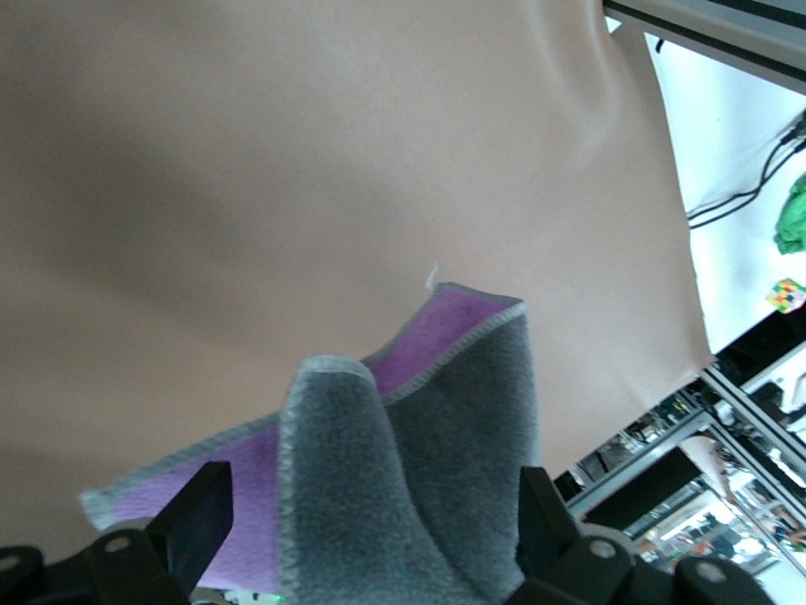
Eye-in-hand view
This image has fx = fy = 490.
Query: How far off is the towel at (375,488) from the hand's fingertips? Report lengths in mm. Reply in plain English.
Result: The fingertips are 6mm from the towel at (375,488).
